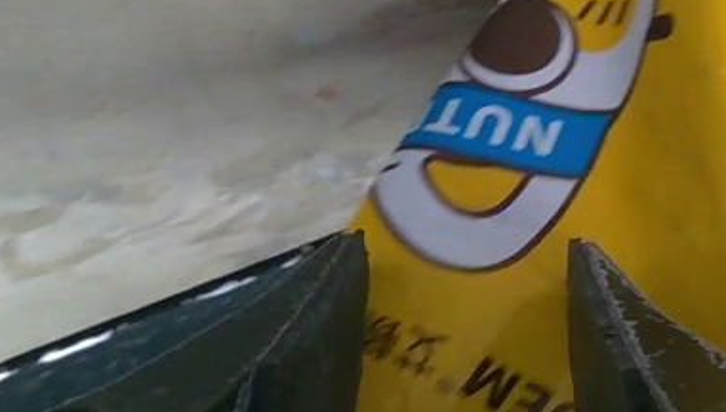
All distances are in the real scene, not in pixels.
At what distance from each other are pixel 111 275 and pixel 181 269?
2.4 centimetres

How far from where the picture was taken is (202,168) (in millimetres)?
216

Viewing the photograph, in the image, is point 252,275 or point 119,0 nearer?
point 119,0

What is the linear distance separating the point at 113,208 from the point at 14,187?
2.9 centimetres

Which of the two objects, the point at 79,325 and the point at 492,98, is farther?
the point at 79,325

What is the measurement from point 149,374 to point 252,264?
189 mm

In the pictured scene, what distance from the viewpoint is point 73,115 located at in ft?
0.58

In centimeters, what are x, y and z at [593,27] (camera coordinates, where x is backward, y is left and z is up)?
(-15.3, -4.5, 3.5)

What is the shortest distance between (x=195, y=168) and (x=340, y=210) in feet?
0.25

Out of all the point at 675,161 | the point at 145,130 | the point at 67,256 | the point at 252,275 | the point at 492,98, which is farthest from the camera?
the point at 252,275

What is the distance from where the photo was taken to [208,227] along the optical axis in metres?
0.24

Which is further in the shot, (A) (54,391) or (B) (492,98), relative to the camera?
(A) (54,391)

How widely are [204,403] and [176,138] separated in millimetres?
127

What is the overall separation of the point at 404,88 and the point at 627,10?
0.306ft

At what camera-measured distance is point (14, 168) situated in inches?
7.12

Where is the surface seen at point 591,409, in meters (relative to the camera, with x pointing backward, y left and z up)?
(-0.102, -0.029, -0.025)

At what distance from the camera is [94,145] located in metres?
0.19

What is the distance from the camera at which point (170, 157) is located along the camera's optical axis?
20.5 centimetres

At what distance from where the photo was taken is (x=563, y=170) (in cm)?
14.8

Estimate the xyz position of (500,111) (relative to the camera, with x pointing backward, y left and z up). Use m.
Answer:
(-0.157, -0.027, 0.018)

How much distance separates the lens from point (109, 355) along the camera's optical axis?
0.890 ft

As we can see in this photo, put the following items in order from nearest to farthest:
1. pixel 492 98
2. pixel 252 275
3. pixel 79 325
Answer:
1. pixel 492 98
2. pixel 79 325
3. pixel 252 275

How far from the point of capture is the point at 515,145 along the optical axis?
153 mm
